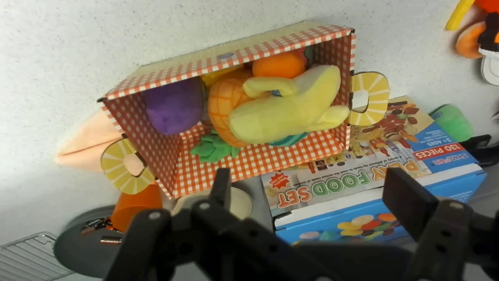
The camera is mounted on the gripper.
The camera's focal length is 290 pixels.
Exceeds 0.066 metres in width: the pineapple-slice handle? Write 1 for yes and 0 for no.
0
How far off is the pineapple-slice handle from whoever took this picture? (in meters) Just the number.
0.328
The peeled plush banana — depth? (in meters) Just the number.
0.285
